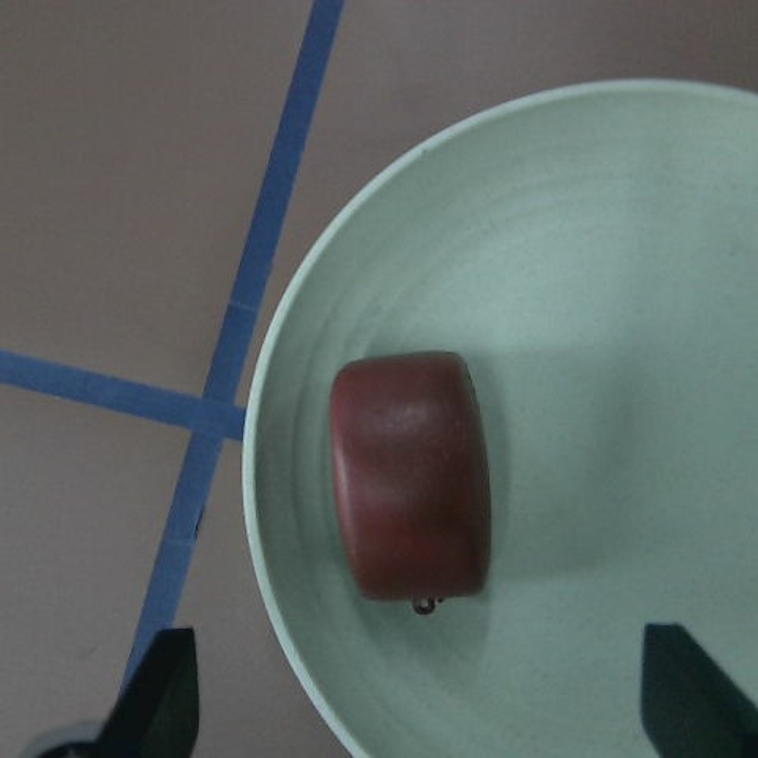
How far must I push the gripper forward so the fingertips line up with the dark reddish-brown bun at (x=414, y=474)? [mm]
12 millimetres
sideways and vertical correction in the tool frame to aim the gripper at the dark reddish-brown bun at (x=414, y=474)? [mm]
1 millimetre to the right, then 35 millimetres up
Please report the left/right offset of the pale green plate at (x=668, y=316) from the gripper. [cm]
7.4 centimetres to the right
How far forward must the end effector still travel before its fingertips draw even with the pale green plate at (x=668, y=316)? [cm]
5.0 centimetres
